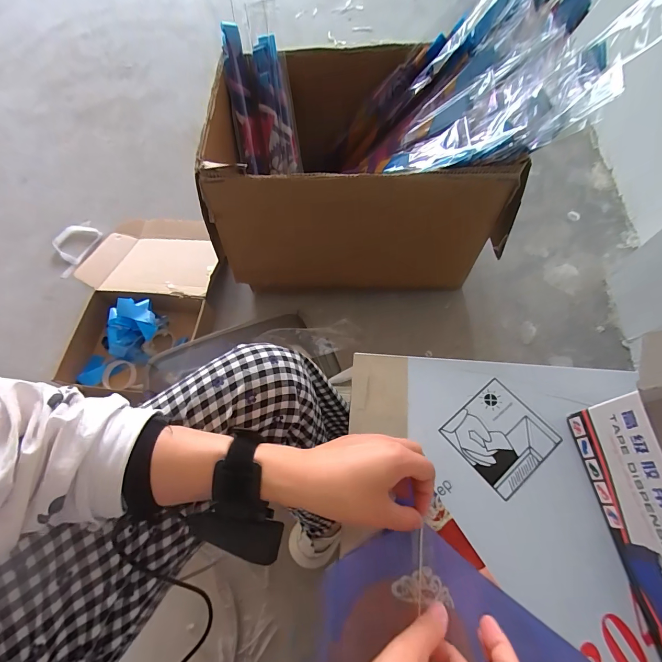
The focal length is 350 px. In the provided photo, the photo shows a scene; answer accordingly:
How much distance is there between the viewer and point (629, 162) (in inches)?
49.56

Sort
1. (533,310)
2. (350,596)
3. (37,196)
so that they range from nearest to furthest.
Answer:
(350,596)
(533,310)
(37,196)

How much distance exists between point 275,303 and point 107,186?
103.3cm

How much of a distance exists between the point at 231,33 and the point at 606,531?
1082 millimetres

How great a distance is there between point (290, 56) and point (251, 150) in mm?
222

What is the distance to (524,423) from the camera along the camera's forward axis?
1.212 ft

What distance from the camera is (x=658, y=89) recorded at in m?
1.089

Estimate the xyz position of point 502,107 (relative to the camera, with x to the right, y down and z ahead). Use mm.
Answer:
(296, -386, 611)

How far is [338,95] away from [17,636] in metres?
1.059

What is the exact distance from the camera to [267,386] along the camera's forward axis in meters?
0.330

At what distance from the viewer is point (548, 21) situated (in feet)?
2.030

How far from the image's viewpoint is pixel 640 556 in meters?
0.288

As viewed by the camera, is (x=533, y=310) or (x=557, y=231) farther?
(x=557, y=231)

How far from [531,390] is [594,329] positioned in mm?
706

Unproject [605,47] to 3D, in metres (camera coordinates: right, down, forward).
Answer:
(0.409, -0.421, 0.529)

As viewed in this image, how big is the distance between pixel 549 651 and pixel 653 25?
0.774 metres

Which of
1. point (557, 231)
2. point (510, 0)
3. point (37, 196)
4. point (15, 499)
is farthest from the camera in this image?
point (37, 196)

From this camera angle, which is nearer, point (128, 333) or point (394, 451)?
point (394, 451)

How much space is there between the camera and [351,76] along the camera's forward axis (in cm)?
82.6

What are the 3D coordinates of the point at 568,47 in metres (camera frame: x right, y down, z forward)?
(0.400, -0.477, 0.599)

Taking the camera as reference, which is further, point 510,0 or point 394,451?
point 510,0

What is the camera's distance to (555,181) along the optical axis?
3.635ft

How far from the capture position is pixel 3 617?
25.0cm
